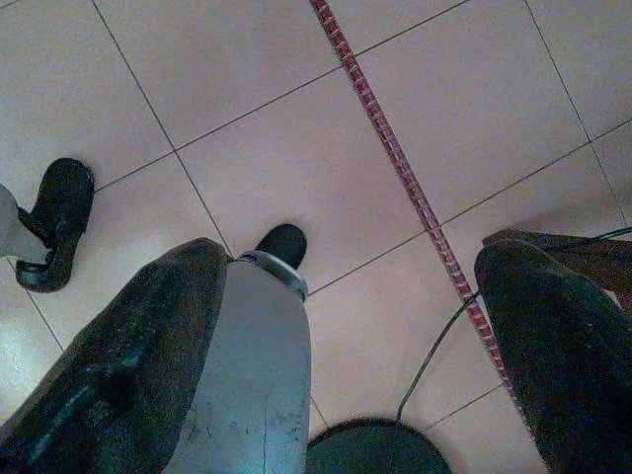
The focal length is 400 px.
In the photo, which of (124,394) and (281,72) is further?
(281,72)

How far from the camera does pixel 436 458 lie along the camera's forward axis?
68.1cm

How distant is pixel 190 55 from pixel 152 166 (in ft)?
0.565

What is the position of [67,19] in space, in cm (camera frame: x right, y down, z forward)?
(-35.4, -30.3, 56.7)

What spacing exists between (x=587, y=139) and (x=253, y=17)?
1.876 feet

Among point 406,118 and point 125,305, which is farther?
point 406,118

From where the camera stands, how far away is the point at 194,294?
7.7cm

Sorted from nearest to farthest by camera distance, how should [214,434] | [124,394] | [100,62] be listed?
[124,394] → [214,434] → [100,62]

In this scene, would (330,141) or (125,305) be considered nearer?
(125,305)

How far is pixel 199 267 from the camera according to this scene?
8.4 centimetres

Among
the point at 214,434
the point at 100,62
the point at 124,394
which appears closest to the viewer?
the point at 124,394

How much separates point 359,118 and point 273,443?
559 millimetres

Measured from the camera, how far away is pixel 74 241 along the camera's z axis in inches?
23.12

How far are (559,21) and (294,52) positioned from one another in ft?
1.409

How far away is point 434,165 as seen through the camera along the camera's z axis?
63.9cm

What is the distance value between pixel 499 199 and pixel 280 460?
2.070 ft

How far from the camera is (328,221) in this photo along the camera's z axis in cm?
62.3

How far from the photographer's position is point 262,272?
0.959ft

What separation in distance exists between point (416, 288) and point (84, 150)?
54.7 centimetres

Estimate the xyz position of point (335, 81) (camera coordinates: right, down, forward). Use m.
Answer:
(0.028, -0.230, 0.609)

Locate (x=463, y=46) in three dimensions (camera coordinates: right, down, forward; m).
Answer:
(0.231, -0.292, 0.626)

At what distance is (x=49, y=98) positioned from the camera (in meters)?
0.576

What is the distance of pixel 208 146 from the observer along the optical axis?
0.598 meters
